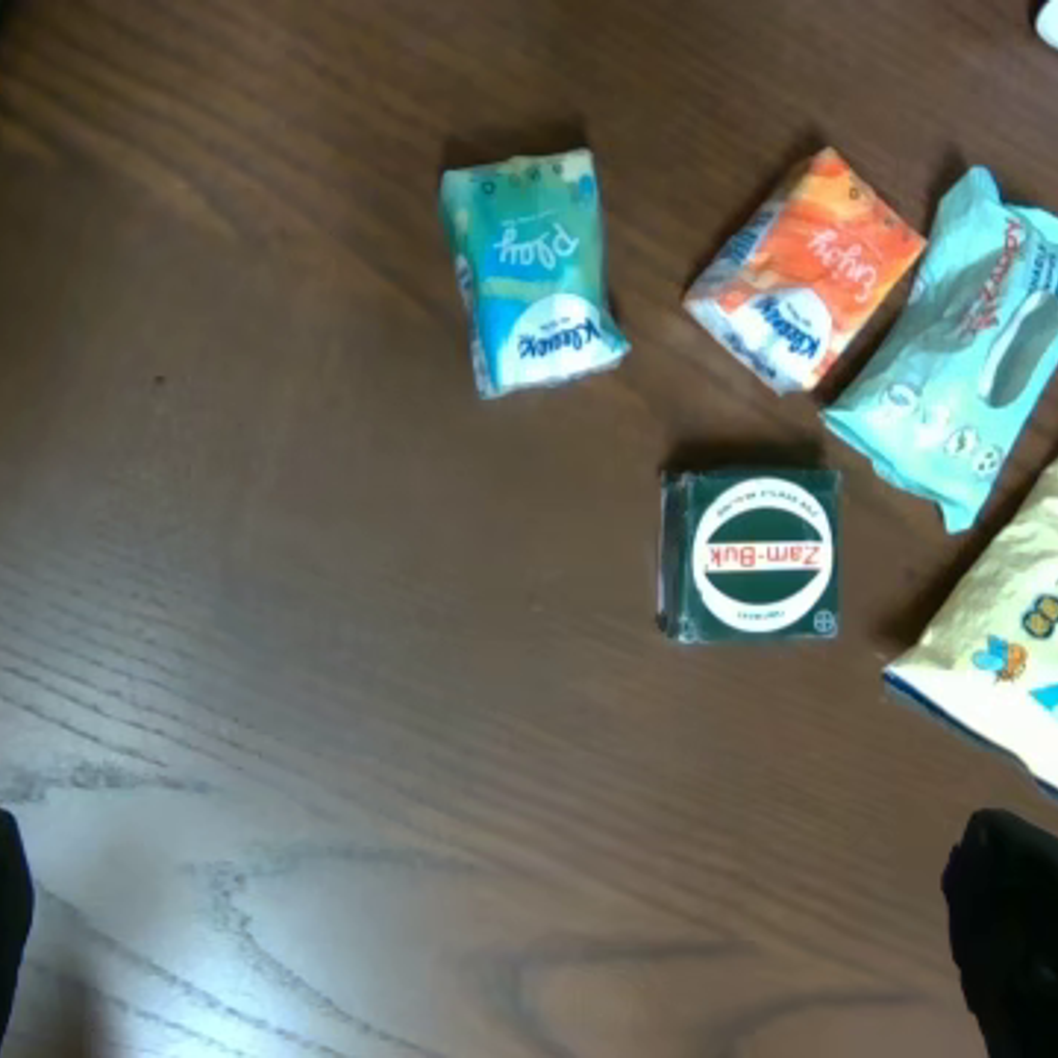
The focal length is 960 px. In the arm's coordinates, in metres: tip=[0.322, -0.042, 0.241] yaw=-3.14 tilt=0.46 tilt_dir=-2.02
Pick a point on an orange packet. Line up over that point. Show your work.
Orange packet: at (789, 292)
Going straight down, the gripper lands at: (327, 595)
Error right in the image ~ 0.156 m
Error up in the image ~ 0.108 m
Image right, in the arm's axes = (cos(yaw), sin(yaw)) = (cos(-3.14), sin(-3.14)) = (-1.000, -0.002)
Image up, in the arm's axes = (-sin(yaw), cos(yaw)) = (0.002, -1.000)
Move = error right * image right + error up * image up = 0.156 * (-1.000, -0.002) + 0.108 * (0.002, -1.000) = (-0.156, -0.108) m
Target = tip + move = (0.322, -0.042) + (-0.156, -0.108) = (0.166, -0.150) m
Length of the move = sqrt((-0.156)**2 + (-0.108)**2) = 0.190 m
Lined up before the move (within 0.02 m)? 0.190 >= 0.02, so no
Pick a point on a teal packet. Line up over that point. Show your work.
Teal packet: at (933, 409)
Going straight down, the gripper lands at: (327, 595)
Error right in the image ~ 0.212 m
Error up in the image ~ 0.069 m
Image right, in the arm's axes = (cos(yaw), sin(yaw)) = (cos(-3.14), sin(-3.14)) = (-1.000, -0.002)
Image up, in the arm's axes = (-sin(yaw), cos(yaw)) = (0.002, -1.000)
Move = error right * image right + error up * image up = 0.212 * (-1.000, -0.002) + 0.069 * (0.002, -1.000) = (-0.212, -0.069) m
Target = tip + move = (0.322, -0.042) + (-0.212, -0.069) = (0.110, -0.111) m
Length of the move = sqrt((-0.212)**2 + (-0.069)**2) = 0.223 m
Lined up before the move (within 0.02 m)? 0.223 >= 0.02, so no
